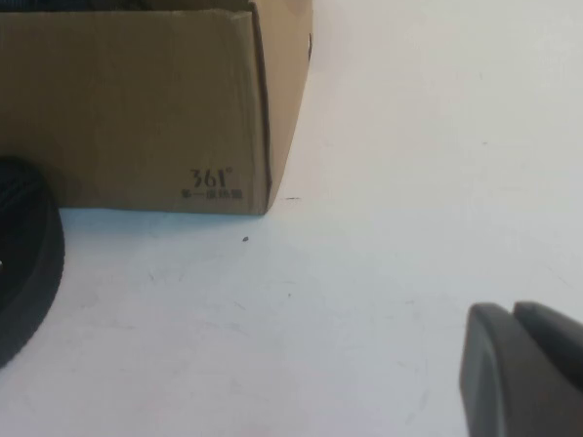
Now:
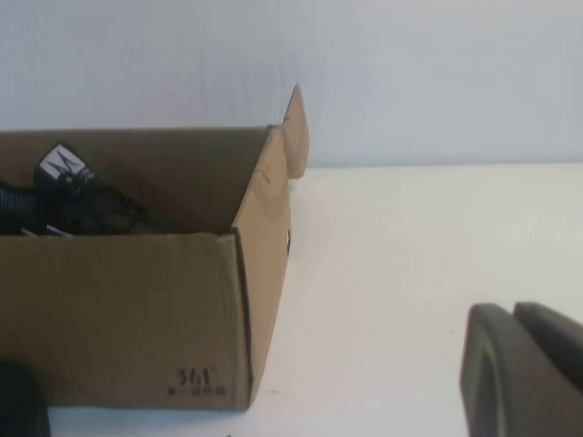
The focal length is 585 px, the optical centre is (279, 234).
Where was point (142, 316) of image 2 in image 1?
[150, 110]
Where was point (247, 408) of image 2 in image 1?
[264, 213]
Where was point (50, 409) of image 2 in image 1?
[61, 210]
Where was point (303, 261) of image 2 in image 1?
[325, 72]
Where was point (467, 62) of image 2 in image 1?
out of view
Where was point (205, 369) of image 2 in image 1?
[220, 170]
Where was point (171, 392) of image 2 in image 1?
[185, 194]
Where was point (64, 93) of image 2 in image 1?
out of view
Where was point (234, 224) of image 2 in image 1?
[252, 0]
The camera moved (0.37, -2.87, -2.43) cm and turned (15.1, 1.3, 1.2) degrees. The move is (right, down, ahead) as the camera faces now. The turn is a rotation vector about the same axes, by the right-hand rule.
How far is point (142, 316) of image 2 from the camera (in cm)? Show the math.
Same point in image 1: (150, 110)
Lens distortion: small
With the camera's turn undone = (150, 110) rotated by (-15.1, -1.3, -1.2) degrees = (138, 269)
Parallax in y = 269 - 316 = -47 px
Pixels from centre = 269 - 234 = 35 px
Depth = (focal length * move down - pixels from centre * move ahead) / parallax = (585 * (-2.87) - 35 * (-2.43)) / (-47) = (-1678.95 - (-85.05)) / (-47) = -1593.9 / (-47) = 33.9 cm
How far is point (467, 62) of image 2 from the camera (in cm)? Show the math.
Same point in image 1: out of view, so can't triangulate
Depth ≈ 69.9 cm
